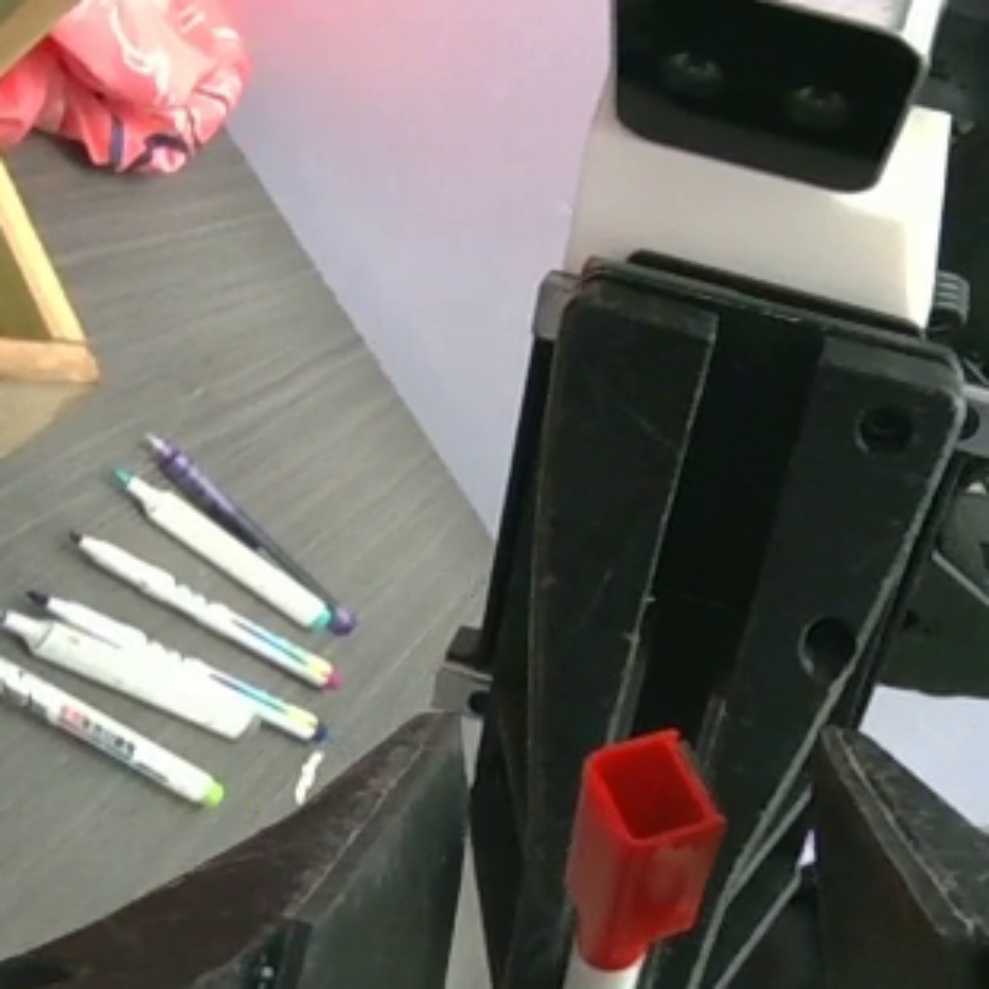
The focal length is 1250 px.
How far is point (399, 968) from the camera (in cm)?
9.7
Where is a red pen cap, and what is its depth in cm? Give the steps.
Pixel: (647, 822)
Opposite edges: (575, 839), (712, 864)
Apparent size = sqrt((712 - 575)^2 + (864 - 839)^2) = 139 px
Real size: about 1.5 cm
Distance = focal length * real size / apparent size = 1250 * 1.5 / 139 = 13.5 cm
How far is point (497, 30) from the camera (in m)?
0.700
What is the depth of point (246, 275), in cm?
63.3
